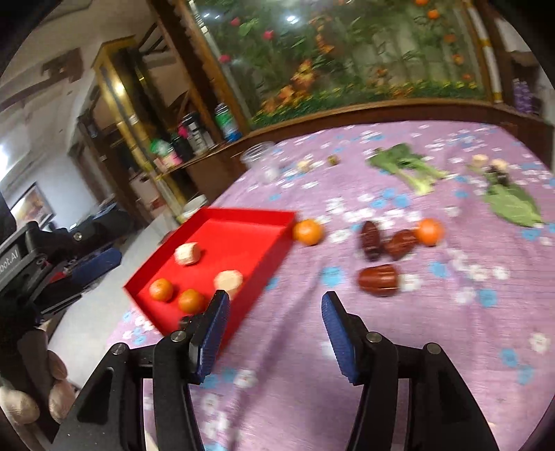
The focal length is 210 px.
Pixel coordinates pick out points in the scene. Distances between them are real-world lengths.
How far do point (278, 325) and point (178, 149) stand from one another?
5.919 feet

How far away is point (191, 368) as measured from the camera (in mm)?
60

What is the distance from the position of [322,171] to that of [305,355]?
1.237 feet

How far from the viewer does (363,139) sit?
505 mm

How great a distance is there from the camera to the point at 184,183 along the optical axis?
6.877 feet

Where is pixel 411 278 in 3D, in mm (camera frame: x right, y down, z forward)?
(140, 39, 182)

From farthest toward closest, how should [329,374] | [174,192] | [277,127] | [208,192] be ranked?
[174,192] → [208,192] → [277,127] → [329,374]

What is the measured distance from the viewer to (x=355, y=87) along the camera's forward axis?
1001 millimetres

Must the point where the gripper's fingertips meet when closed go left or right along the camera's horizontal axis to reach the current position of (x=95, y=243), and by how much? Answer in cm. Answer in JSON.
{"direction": "left", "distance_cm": 10.2}

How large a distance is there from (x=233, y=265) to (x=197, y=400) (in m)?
0.191

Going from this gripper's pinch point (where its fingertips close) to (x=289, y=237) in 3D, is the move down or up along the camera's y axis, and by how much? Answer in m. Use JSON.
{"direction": "up", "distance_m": 0.040}

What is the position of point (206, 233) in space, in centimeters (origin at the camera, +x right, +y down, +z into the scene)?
(-13.3, -1.2, 40.4)

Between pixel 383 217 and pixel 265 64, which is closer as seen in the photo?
pixel 383 217

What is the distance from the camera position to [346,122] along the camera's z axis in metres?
1.114

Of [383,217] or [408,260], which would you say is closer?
[408,260]

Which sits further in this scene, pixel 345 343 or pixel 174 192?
pixel 174 192

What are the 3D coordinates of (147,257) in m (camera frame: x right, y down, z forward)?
(-1.598, 0.229, 2.346)

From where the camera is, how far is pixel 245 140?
1.459 meters

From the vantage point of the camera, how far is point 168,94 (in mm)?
1730

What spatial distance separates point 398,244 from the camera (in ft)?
0.646

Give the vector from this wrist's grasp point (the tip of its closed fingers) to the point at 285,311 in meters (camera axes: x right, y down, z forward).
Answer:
(0.011, 0.040, 0.087)

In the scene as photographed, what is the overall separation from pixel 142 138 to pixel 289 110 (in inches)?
60.20

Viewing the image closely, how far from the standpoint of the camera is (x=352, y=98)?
1047 mm

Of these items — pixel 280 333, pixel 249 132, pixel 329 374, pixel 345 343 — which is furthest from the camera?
pixel 249 132

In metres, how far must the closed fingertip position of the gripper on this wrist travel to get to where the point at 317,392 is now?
0.096

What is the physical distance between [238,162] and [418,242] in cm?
152.5

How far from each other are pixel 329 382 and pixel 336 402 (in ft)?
0.067
